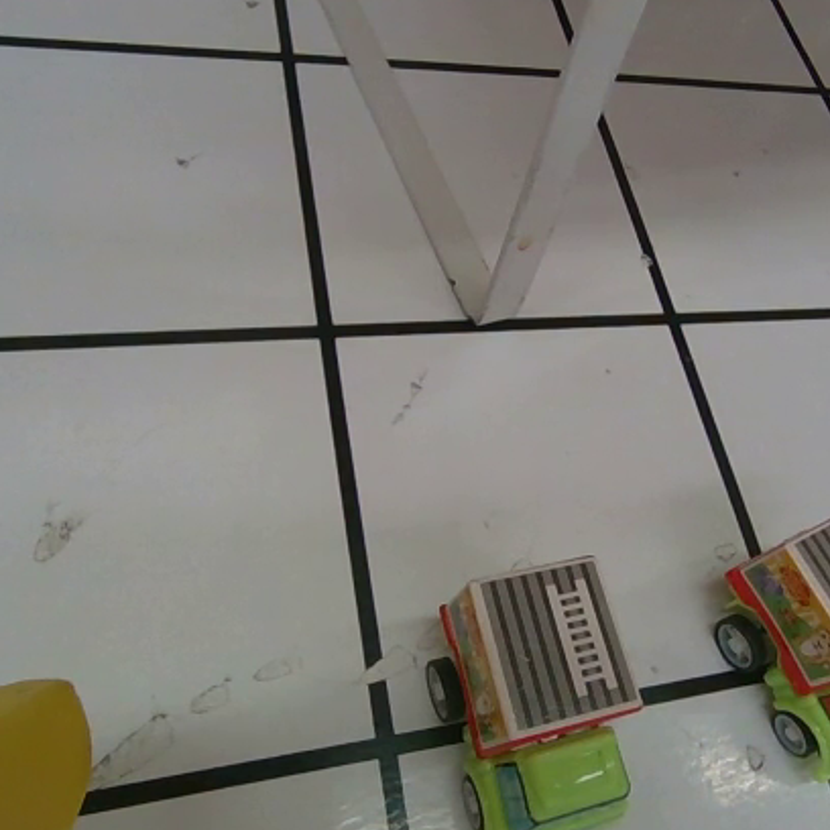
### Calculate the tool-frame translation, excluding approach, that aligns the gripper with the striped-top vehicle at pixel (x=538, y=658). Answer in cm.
Right by 1.0 centimetres and down by 2.6 centimetres

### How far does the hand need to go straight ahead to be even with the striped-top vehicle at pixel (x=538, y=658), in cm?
Around 4.0 centimetres

